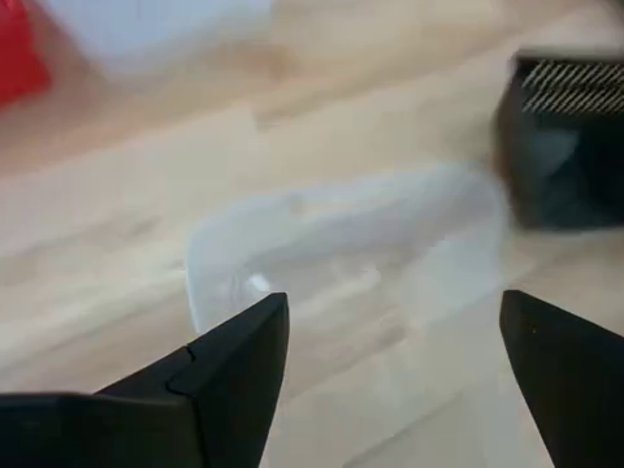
point column 553, row 42 vs point column 125, row 264 closest - Point column 125, row 264.
point column 514, row 307 vs point column 20, row 281 closest - Point column 514, row 307.
camera range to point column 365, row 299 - 250 mm.
point column 143, row 180 distance from lens - 258 mm.
